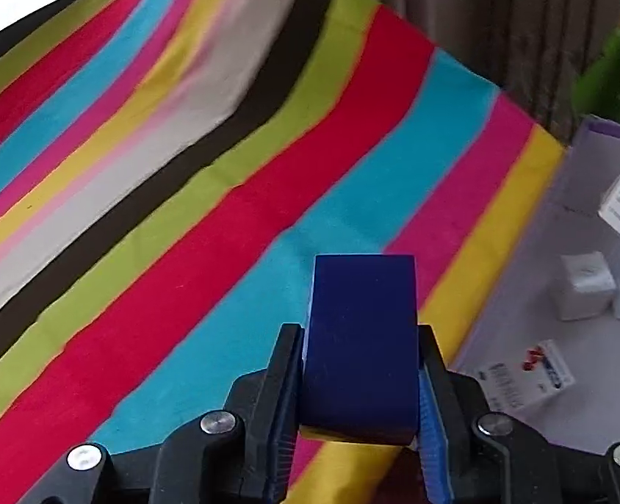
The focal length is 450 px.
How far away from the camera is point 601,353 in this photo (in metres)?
0.30

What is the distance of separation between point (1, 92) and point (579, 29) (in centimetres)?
94.9

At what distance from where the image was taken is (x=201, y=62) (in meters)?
0.41

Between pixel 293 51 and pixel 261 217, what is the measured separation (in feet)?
0.55

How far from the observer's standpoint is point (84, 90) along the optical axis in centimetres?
45.0

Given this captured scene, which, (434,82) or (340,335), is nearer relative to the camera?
(340,335)

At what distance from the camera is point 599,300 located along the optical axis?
313 mm

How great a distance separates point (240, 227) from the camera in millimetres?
316

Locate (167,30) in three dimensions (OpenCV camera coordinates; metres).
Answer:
(-0.161, -0.236, 0.435)

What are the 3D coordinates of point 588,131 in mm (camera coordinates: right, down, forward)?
(248, -104, 341)

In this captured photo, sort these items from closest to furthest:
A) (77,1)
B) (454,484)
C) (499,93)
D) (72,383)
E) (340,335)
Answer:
(454,484) → (340,335) → (72,383) → (499,93) → (77,1)

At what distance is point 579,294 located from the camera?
31.2 cm

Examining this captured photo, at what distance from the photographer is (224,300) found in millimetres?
282

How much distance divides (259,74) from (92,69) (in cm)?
23.0

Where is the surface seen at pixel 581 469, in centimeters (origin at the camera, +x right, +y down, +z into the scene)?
(4.8, 4.2, 6.6)

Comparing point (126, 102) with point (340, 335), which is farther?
point (126, 102)

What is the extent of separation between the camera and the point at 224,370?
0.25m

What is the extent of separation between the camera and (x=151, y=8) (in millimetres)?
456

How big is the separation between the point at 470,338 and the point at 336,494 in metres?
0.12

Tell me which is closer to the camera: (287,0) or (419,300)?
(419,300)

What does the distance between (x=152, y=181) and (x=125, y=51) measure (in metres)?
0.21

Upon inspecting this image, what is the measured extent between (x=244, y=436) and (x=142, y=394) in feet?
0.64

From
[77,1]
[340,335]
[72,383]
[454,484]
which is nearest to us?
[454,484]
